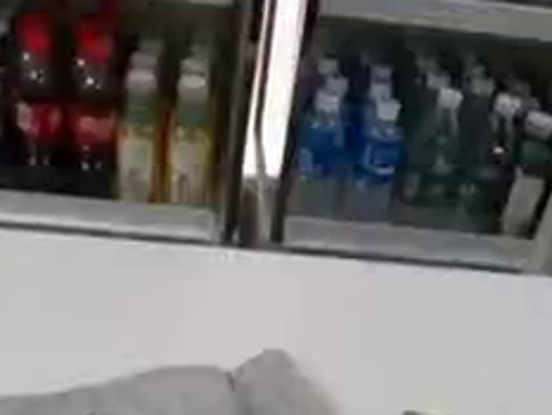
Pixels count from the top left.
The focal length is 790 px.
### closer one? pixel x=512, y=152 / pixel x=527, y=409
Pixel x=527, y=409 sits closer.

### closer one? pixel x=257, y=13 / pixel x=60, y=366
Pixel x=60, y=366 sits closer.

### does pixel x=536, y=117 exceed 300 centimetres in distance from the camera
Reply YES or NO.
NO

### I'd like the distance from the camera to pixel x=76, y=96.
I'd estimate 106.1 centimetres.

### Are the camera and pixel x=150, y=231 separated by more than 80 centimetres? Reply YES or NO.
YES

